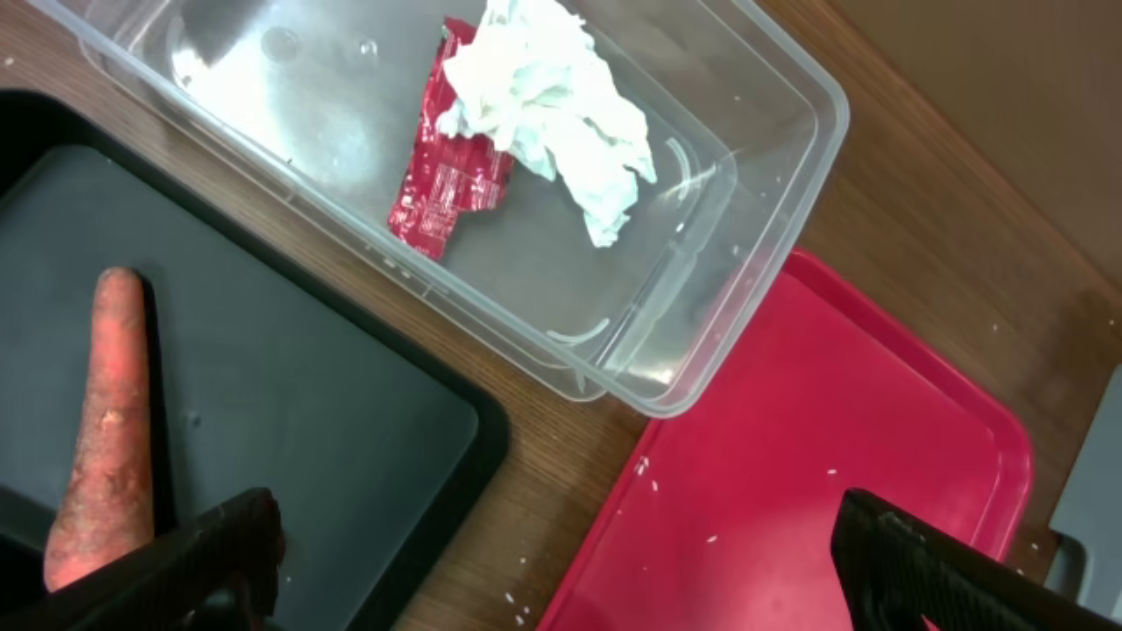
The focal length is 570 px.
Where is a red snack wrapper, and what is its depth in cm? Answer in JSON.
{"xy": [458, 174], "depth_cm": 29.8}
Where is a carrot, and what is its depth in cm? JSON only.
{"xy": [102, 526], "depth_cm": 23.9}
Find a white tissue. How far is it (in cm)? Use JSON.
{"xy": [539, 99], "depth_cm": 29.7}
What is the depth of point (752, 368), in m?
0.370
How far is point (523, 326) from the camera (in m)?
0.221
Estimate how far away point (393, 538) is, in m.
0.305
